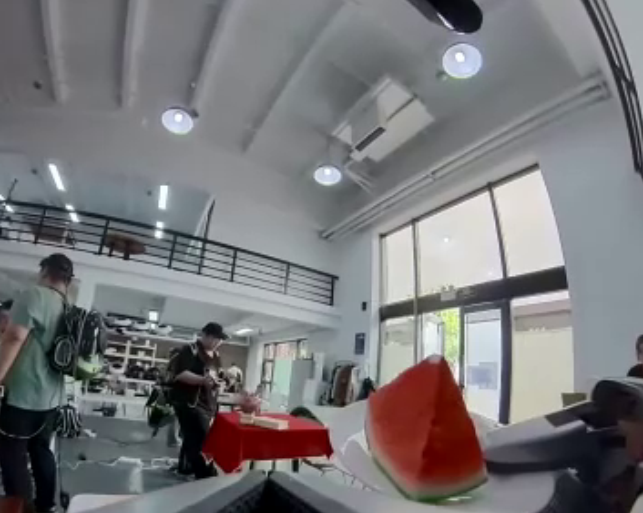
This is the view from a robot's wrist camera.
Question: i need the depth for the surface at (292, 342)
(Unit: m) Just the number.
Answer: 6.62

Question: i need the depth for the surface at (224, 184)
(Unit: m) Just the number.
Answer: 6.04

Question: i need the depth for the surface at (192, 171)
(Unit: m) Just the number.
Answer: 5.74

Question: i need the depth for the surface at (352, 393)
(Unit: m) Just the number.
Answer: 4.72

